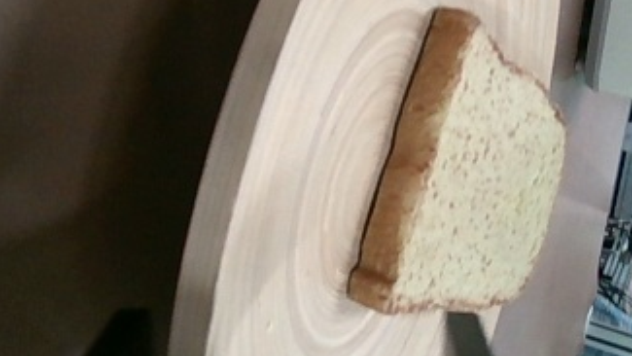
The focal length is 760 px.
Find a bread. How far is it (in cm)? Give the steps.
Position in the image: (475, 168)
Opposite edges: (431, 308), (506, 60)
Apparent size = sqrt((506 - 431)^2 + (308 - 60)^2) = 259 px
Actual size: about 10.7 cm
Depth = focal length * actual size / apparent size = 760 * 10.7 / 259 = 31.4 cm
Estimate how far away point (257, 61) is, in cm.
15.0
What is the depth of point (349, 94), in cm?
24.9
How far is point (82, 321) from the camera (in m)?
0.174
